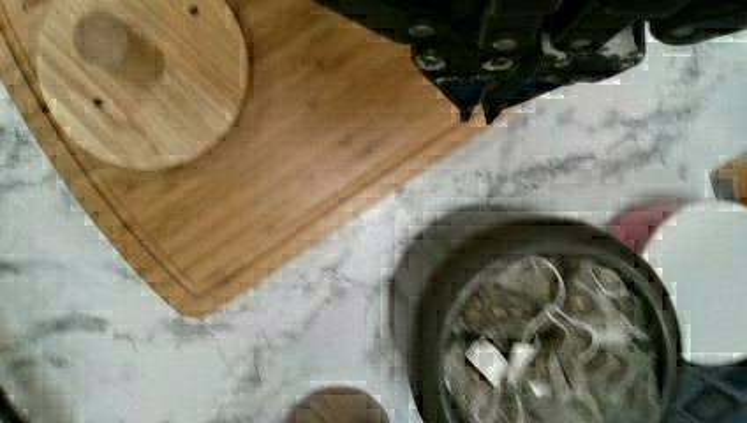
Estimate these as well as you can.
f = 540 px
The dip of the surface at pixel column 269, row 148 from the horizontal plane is 2°.
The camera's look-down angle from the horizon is 86°.
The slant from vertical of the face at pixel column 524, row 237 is 40°.
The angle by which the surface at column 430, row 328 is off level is 51°.
